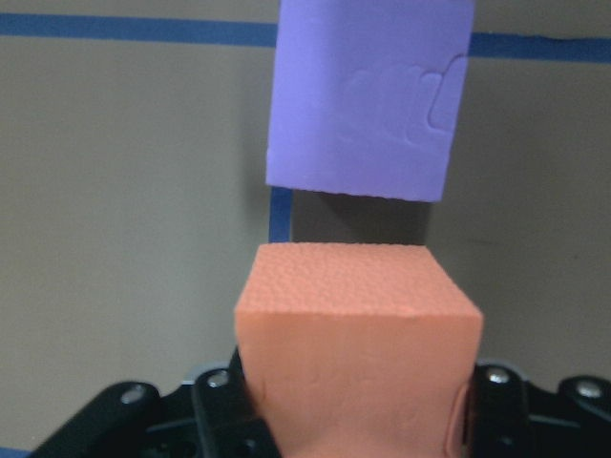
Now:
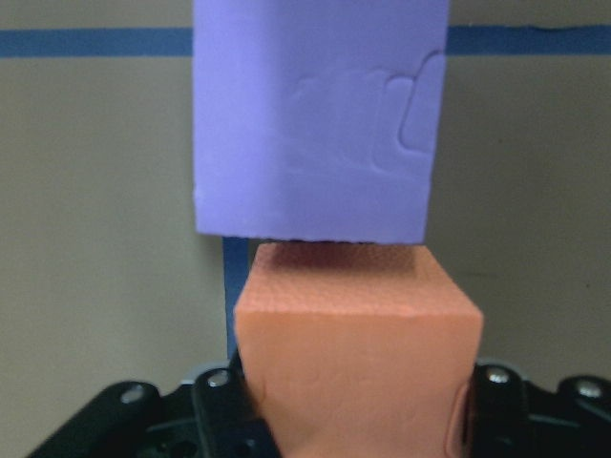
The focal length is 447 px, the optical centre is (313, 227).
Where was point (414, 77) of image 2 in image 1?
[443, 73]
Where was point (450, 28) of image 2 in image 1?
[473, 34]
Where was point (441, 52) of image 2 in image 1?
[465, 54]
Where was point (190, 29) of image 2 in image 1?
[260, 24]
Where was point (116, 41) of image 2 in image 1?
[195, 30]
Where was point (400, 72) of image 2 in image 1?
[432, 69]
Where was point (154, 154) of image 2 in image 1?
[219, 126]
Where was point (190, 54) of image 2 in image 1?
[260, 45]
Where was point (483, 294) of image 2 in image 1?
[486, 260]
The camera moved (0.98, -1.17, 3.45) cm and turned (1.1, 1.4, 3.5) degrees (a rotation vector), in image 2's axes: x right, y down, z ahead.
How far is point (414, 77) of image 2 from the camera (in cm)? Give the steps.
In image 1: (443, 73)
Lens distortion: small
Corrected for the turn = (443, 73) rotated by (-1.1, -1.4, -3.5) degrees = (421, 76)
Shift in x = 421 - 414 = 7 px, too small to triangulate
Depth by eye ≈ 9.8 cm
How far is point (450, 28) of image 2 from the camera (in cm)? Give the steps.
In image 1: (473, 34)
Lens distortion: small
Corrected for the turn = (473, 34) rotated by (-1.1, -1.4, -3.5) degrees = (448, 37)
Shift in y = 37 - 28 = 9 px, too small to triangulate
Depth by eye ≈ 15.3 cm
